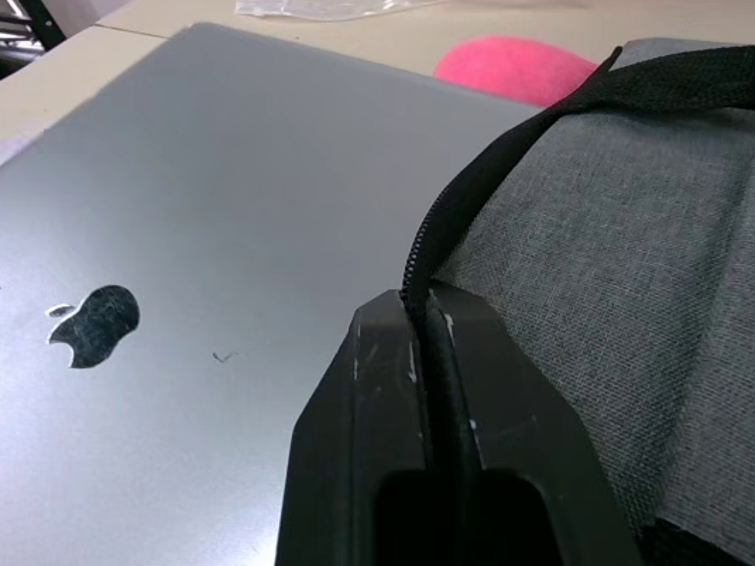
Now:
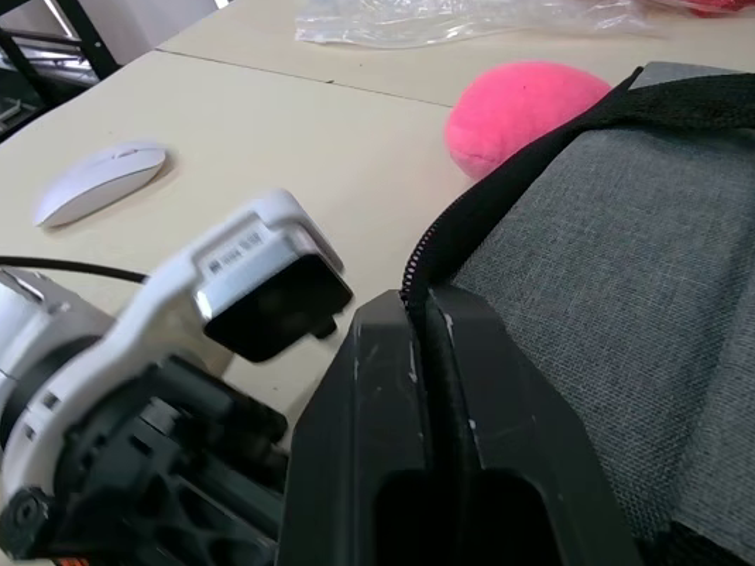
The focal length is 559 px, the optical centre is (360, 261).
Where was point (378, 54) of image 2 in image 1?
[315, 26]
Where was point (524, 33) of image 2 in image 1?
[457, 3]
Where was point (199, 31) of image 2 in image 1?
[141, 6]
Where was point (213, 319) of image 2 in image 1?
moved
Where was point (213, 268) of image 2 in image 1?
moved
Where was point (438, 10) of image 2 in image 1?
out of view
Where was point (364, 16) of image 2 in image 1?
out of view
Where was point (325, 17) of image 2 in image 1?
out of view
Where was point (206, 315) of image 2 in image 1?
moved
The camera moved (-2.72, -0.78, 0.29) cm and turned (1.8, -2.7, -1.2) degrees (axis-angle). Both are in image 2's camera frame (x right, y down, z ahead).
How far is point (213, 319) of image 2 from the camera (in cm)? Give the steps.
In image 1: it moved, so can't triangulate
Estimated depth ≈ 14.9 cm
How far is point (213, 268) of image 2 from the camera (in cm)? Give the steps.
In image 1: it moved, so can't triangulate
Estimated depth ≈ 15.3 cm
